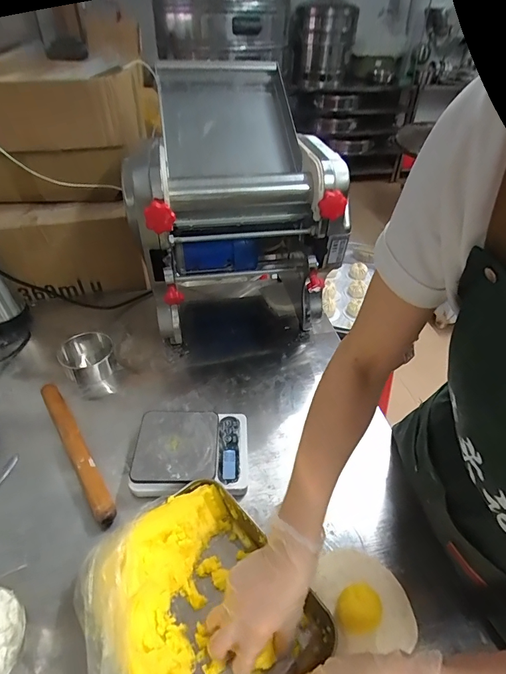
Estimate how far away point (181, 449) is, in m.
0.59
